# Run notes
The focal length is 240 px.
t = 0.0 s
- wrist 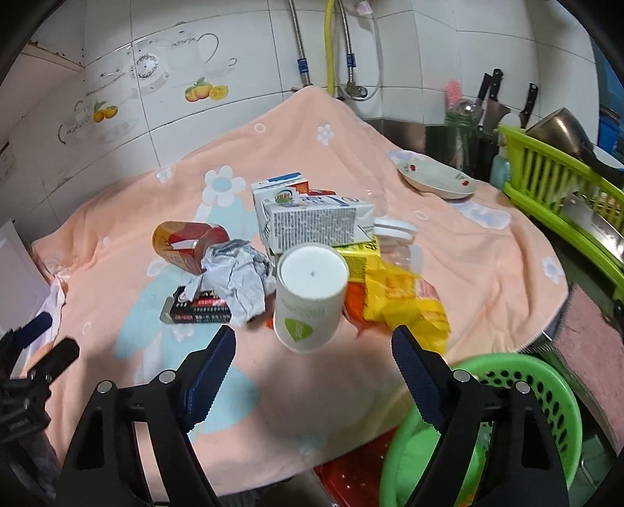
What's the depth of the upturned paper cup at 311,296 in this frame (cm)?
About 16.3 centimeters.
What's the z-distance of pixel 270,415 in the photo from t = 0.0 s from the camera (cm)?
About 17.4 centimeters.
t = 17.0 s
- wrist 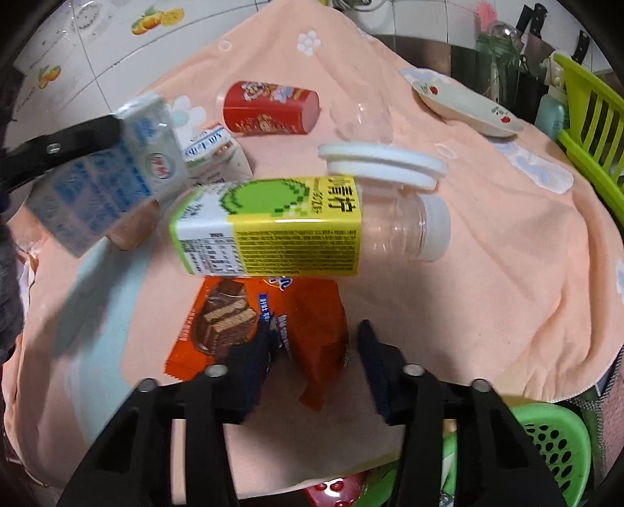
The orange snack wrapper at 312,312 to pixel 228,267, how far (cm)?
About 5.2 centimeters.
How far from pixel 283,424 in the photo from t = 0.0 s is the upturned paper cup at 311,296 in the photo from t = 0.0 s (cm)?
About 11.5 centimeters.
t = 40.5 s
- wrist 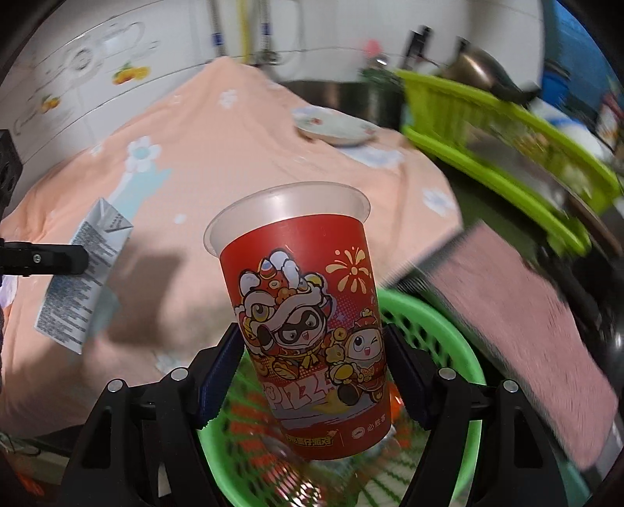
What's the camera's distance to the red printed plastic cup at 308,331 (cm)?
About 8.2 centimeters.
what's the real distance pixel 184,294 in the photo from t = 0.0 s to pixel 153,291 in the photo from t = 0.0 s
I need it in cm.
About 9.8 centimeters.
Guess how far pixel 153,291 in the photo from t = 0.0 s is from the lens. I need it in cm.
About 31.4 centimeters.
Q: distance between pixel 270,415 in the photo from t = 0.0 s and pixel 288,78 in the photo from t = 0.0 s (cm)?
About 65.0 centimeters.
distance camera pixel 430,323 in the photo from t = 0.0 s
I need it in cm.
About 17.4 centimeters.
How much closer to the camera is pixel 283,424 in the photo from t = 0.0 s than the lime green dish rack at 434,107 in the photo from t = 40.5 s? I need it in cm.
12.2 centimeters.
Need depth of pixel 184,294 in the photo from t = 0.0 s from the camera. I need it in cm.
About 26.9 centimeters.
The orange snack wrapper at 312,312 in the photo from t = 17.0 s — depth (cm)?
About 11.6 centimeters.
